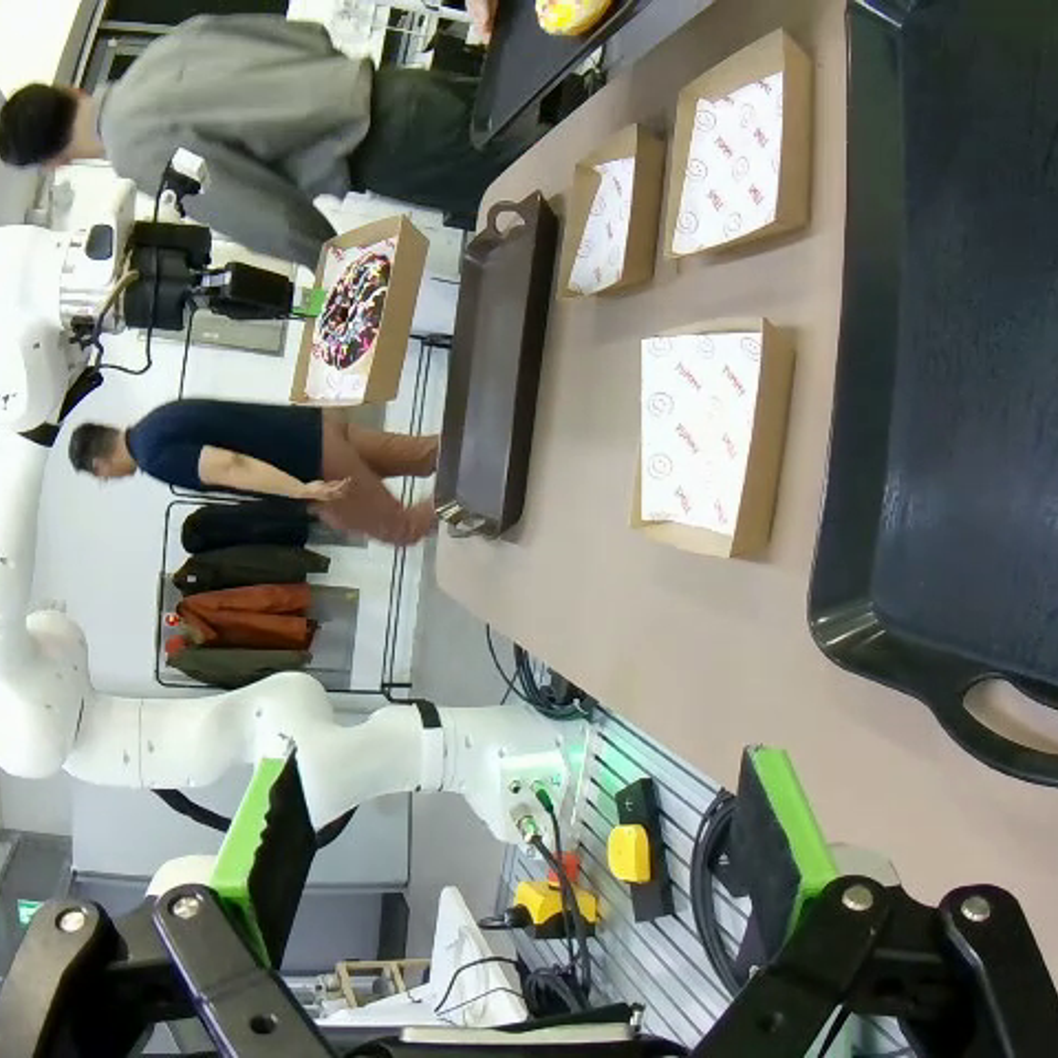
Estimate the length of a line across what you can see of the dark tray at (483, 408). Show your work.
Physical size: about 40.8 cm
Edges: (474, 532), (516, 204)
Apparent size = sqrt((516 - 474)^2 + (532 - 204)^2) = 331 px
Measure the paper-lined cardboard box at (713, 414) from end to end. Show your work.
Physical size: about 15.4 cm
Edges: (704, 553), (720, 322)
Apparent size = sqrt((720 - 704)^2 + (553 - 322)^2) = 232 px
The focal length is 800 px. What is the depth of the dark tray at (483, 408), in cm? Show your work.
Distance from the camera = focal length * physical size / apparent size = 800 * 40.8 / 331 = 98.6 cm
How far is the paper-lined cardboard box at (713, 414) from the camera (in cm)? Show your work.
Distance from the camera = focal length * physical size / apparent size = 800 * 15.4 / 232 = 53.1 cm
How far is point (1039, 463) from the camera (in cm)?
28.3
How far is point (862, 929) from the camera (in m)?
0.083
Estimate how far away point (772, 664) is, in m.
0.453
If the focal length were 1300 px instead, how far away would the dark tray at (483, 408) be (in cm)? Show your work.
Distance from the camera = focal length * physical size / apparent size = 1300 * 40.8 / 331 = 160.2 cm
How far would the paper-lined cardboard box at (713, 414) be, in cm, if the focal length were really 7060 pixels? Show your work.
Distance from the camera = focal length * physical size / apparent size = 7060 * 15.4 / 232 = 468.6 cm
